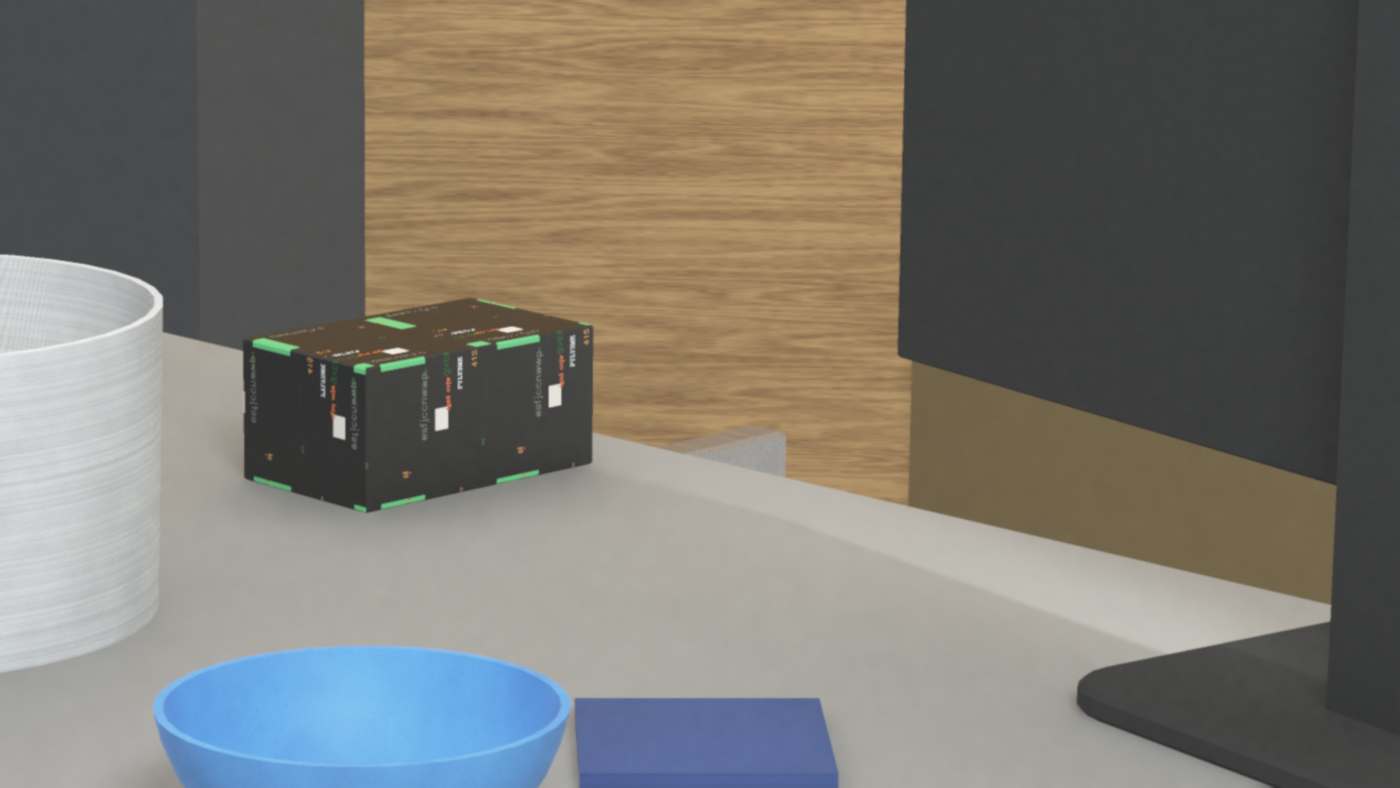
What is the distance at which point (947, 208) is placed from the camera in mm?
1694

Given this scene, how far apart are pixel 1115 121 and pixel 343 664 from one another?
1.203 feet

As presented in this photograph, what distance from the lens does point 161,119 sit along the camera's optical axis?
130.97 inches

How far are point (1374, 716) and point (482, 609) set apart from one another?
0.350m

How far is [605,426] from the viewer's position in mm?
4269

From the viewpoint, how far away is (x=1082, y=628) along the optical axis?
1.647m

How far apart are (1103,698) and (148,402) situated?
364 mm

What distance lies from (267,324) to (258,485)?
155.2cm

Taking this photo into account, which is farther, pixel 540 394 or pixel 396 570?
pixel 540 394

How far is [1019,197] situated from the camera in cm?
165.8

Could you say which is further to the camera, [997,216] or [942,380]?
[942,380]

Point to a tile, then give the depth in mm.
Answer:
(703, 743), 1480 mm

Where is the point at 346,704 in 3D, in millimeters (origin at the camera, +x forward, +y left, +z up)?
(1435, 114, -100)

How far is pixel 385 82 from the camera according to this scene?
419.9cm

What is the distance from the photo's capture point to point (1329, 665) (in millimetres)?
1511

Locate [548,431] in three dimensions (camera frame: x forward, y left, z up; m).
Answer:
(1.863, 0.063, -0.016)

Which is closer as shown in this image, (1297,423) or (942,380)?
(1297,423)

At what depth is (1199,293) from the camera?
1583mm
